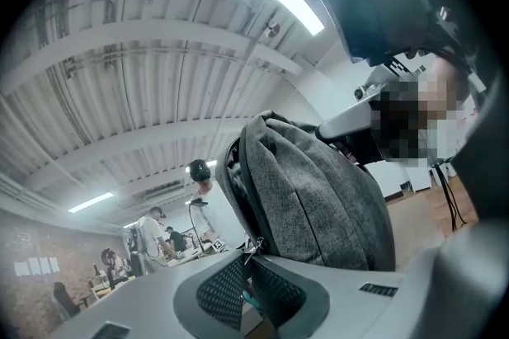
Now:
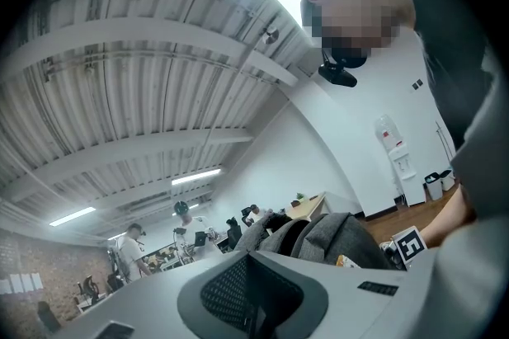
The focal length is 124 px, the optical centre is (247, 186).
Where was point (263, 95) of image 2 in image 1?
[270, 85]
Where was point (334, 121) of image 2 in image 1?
[339, 107]
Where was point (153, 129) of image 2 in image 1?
[168, 120]
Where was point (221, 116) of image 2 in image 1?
[231, 106]
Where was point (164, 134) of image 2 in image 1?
[178, 124]
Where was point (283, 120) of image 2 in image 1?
[290, 109]
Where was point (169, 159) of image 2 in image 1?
[183, 148]
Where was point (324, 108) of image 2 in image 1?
[329, 95]
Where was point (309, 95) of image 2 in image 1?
[315, 83]
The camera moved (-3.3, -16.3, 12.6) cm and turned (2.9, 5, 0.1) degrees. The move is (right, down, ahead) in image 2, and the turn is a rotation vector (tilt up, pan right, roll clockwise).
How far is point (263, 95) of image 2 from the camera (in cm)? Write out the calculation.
Match in image 1: (270, 85)
Lens distortion: too large to triangulate
Depth by eye ≈ 220.5 cm
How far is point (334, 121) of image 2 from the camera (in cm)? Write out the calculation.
Match in image 1: (339, 107)
Lens distortion: too large to triangulate
Depth by eye ≈ 159.5 cm
